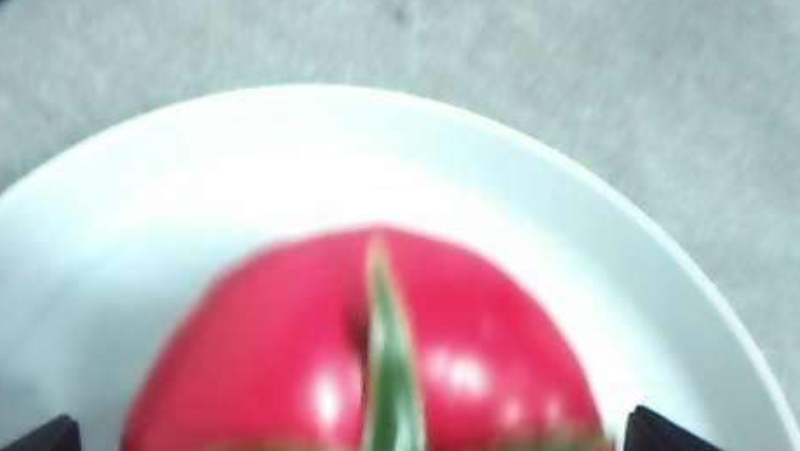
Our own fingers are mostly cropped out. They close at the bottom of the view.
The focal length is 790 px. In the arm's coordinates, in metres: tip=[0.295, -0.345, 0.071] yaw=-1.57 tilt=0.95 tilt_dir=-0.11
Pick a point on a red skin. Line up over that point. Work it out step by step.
Red skin: at (305, 403)
Going straight down, the gripper lands at: (362, 432)
Offset right in the picture ≈ -0.011 m
Offset up in the picture ≈ -0.006 m, after correcting for the viewing angle (in raw pixels, the point is above the landing spot)
Picture right, in the arm's axes = (cos(yaw), sin(yaw)) = (cos(-1.57), sin(-1.57)) = (0.001, -1.000)
Picture up, in the arm's axes = (-sin(yaw), cos(yaw)) = (1.000, 0.001)
Move = offset right × picture right + offset up × picture up = -0.011 × (0.001, -1.000) + (-0.006) × (1.000, 0.001) = (-0.006, 0.011) m
Goal = tip + move = (0.295, -0.345) + (-0.006, 0.011) = (0.289, -0.334) m
Length of the move = √((-0.006)² + 0.011²) = 0.013 m
Already lined up (within 0.02 m)? 0.013 < 0.02, so yes
